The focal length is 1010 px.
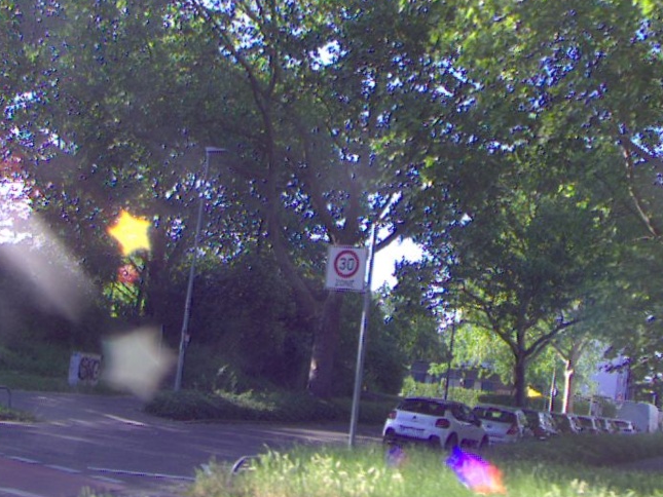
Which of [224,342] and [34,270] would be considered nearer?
[34,270]

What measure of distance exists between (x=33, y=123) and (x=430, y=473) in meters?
34.1

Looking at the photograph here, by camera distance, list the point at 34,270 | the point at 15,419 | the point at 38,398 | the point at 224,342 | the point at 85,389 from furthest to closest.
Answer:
the point at 224,342 > the point at 34,270 > the point at 85,389 > the point at 38,398 > the point at 15,419

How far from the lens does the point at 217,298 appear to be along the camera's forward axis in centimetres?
4656

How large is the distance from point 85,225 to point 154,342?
843cm

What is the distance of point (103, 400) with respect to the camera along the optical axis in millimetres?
27901

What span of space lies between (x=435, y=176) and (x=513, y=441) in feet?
32.3

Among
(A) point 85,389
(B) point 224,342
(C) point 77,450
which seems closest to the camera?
(C) point 77,450

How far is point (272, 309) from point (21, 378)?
1931 centimetres

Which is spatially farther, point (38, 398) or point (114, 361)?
point (114, 361)

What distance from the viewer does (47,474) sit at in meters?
11.3

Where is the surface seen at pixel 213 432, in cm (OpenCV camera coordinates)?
(-279, 417, 2340)

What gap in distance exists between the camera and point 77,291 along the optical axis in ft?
122

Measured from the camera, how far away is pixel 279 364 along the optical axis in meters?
53.6

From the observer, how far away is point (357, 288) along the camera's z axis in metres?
14.1

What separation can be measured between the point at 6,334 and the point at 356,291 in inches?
958

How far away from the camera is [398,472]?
10696 millimetres

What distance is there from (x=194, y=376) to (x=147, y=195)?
746 cm

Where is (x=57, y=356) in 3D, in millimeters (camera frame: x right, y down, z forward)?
(-9499, 3591, 34235)

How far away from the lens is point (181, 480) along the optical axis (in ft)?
42.6

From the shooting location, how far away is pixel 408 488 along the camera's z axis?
1082 centimetres

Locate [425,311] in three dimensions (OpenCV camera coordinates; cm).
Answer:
(574, 389, 6391)

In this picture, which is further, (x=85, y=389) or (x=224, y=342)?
(x=224, y=342)
